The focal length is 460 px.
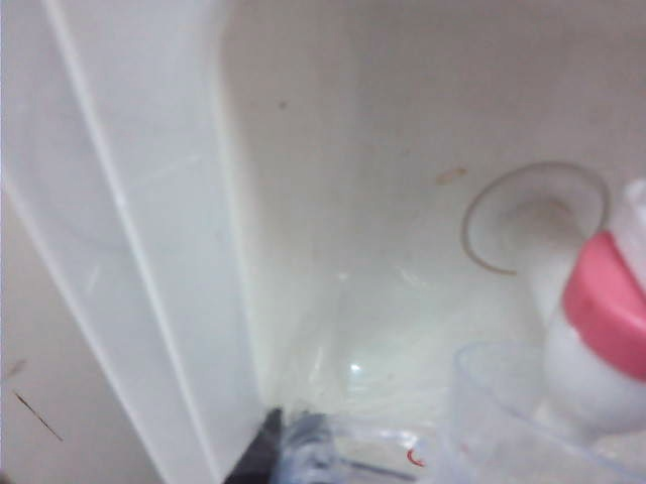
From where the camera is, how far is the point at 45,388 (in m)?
0.19

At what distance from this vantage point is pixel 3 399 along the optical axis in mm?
191

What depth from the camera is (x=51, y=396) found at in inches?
7.61

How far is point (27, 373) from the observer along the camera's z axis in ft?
0.61
